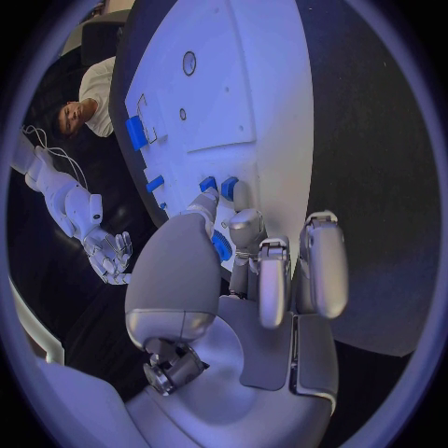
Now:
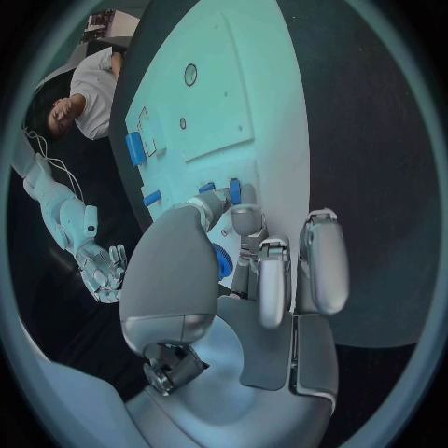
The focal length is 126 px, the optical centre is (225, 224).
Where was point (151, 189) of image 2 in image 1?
[154, 173]
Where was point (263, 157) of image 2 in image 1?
[264, 159]
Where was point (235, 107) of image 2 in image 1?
[237, 105]
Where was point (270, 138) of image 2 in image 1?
[272, 142]
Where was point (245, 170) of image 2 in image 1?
[245, 170]
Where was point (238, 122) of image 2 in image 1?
[239, 122]
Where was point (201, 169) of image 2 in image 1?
[202, 161]
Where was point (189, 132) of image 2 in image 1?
[189, 123]
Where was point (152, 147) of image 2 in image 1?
[153, 135]
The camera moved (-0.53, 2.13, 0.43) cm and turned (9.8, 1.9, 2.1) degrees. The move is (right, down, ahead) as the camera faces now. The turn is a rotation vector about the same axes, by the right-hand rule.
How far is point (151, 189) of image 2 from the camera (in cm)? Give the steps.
Match in image 1: (154, 173)
Lens distortion: too large to triangulate
Depth by eye ≈ 26.7 cm
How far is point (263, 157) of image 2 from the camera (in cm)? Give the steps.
Match in image 1: (264, 159)
Lens distortion: too large to triangulate
Depth by eye ≈ 11.0 cm
